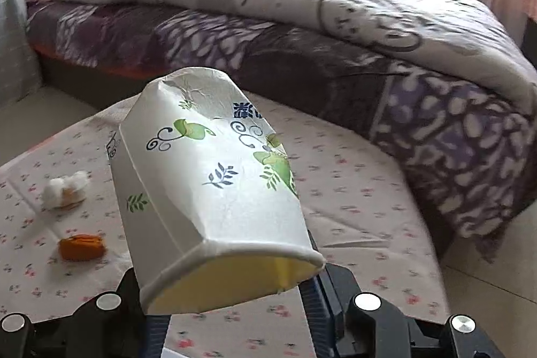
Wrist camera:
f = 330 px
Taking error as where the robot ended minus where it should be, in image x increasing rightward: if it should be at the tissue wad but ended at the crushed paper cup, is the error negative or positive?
positive
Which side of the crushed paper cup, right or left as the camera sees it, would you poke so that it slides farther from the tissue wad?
left
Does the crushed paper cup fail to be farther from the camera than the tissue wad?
yes
